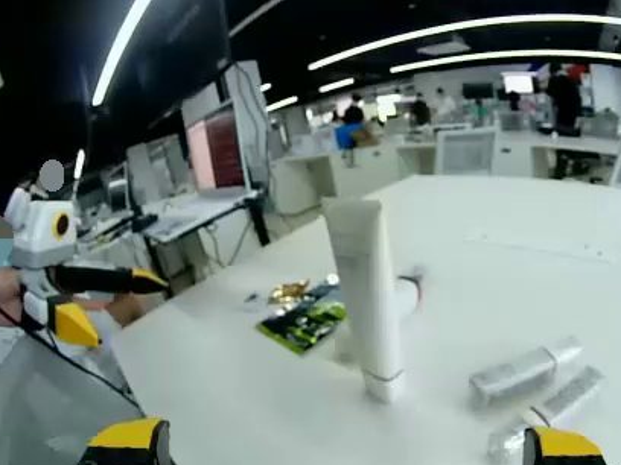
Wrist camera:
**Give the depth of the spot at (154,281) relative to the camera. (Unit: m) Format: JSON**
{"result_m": 0.346}

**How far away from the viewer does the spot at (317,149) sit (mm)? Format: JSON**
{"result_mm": 3588}

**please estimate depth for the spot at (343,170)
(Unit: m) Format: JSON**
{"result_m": 3.207}

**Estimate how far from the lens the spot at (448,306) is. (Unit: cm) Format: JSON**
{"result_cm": 38.1}

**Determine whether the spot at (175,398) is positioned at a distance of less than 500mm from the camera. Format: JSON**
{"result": true}

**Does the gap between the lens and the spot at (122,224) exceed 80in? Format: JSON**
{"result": false}

